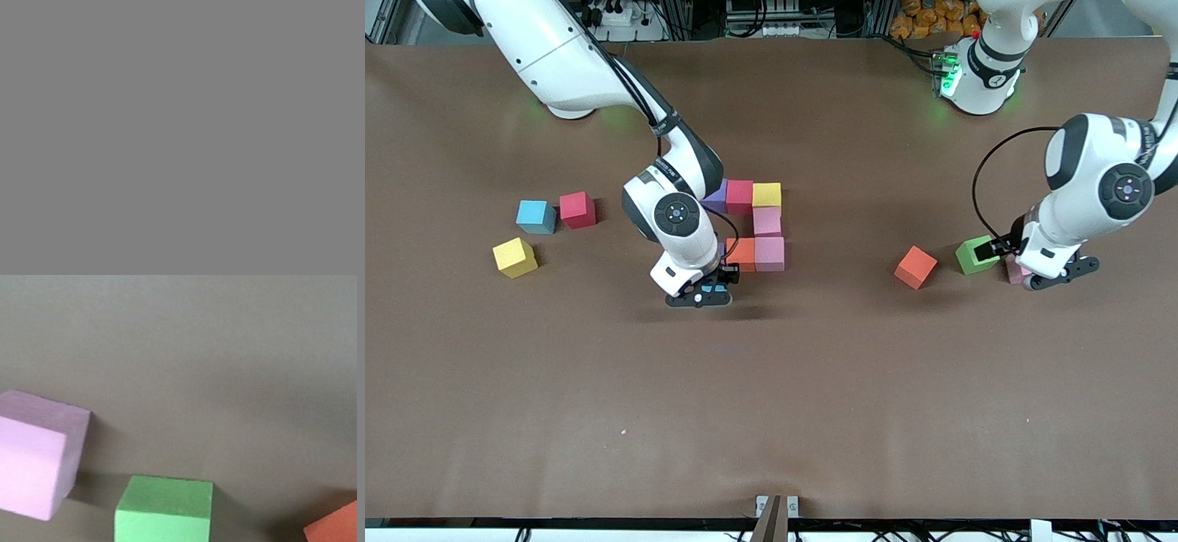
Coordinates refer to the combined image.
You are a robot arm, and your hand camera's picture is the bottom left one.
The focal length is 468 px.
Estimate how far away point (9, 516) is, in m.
0.368
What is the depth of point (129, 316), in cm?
31.3
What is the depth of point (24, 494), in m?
0.295
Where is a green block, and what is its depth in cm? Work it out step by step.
Pixel: (163, 535)
Edge pixels: (114, 532), (209, 540)
Size in the image = sqrt((209 - 114)^2 + (540 - 532)^2) = 95 px
Physical size: about 6.2 cm
Distance from the camera = focal length * physical size / size in the image = 468 * 6.2 / 95 = 30.5 cm
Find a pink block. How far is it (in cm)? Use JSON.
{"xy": [22, 455], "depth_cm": 28.6}
